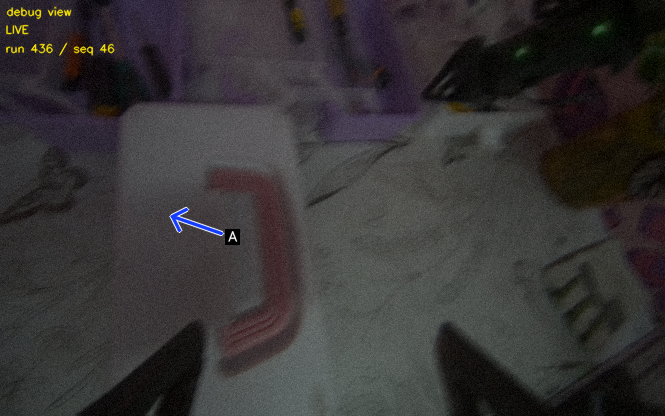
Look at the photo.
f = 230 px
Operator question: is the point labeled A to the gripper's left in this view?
yes

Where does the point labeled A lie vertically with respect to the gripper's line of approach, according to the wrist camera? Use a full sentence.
In the end effector frame, the vertical misalignment between the approach axis and the point labeled A is 0.4 cm up.

